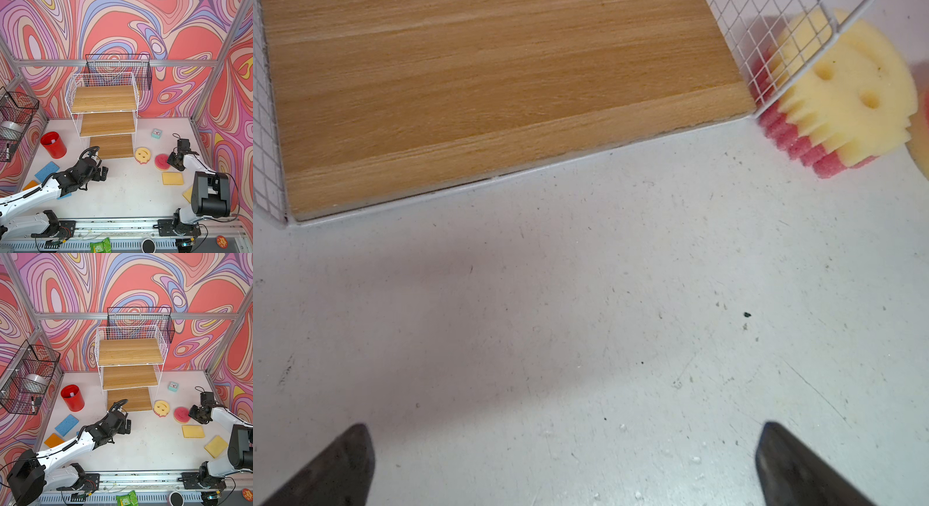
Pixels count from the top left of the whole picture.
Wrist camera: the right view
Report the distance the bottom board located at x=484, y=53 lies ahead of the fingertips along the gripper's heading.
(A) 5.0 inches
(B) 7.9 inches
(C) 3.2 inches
B
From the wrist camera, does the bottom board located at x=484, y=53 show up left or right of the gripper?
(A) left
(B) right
A
